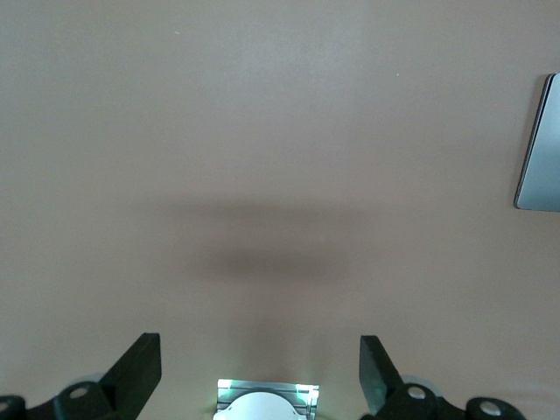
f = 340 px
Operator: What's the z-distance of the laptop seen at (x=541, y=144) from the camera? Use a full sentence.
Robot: The range from the camera to the laptop seen at (x=541, y=144) is 52.8 cm.
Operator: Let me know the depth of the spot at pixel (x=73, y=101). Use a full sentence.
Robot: The z-distance from the camera to the spot at pixel (x=73, y=101) is 50.6 cm.
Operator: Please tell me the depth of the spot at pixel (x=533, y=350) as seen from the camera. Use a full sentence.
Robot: The spot at pixel (x=533, y=350) is at a depth of 63.4 cm.
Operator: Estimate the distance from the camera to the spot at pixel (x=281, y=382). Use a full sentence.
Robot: The camera's distance to the spot at pixel (x=281, y=382) comes out to 64.5 cm.
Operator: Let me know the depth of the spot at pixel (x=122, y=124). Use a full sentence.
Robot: Measured from the camera, the spot at pixel (x=122, y=124) is 51.6 cm away.
